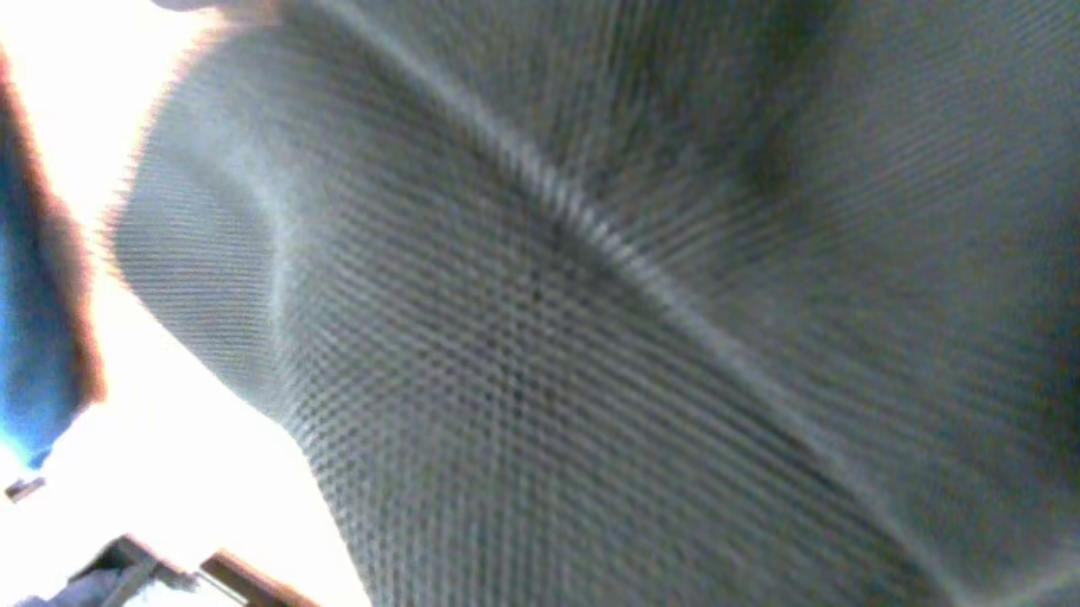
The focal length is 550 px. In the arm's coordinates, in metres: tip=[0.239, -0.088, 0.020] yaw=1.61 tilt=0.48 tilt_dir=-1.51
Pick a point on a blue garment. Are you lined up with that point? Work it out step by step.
Blue garment: pixel (39, 378)
Spot straight below the gripper: (610, 390)
Gap right in the image ≈ -0.307 m
Gap up in the image ≈ -0.090 m, after correcting for the viewing angle (in raw pixels, the point is above the landing spot)
Image right, in the arm's axes = (cos(yaw), sin(yaw)) = (cos(1.61), sin(1.61)) = (-0.039, 0.999)
Image up, in the arm's axes = (-sin(yaw), cos(yaw)) = (-0.999, -0.039)
Move = gap right × image right + gap up × image up = -0.307 × (-0.039, 0.999) + (-0.090) × (-0.999, -0.039) = (0.102, -0.303) m
Goal = tip + move = (0.239, -0.088) + (0.102, -0.303) = (0.341, -0.391) m
Length of the move = √(0.102² + (-0.303)²) = 0.320 m
Lined up (within 0.02 m)? 0.320 ≥ 0.02, so no
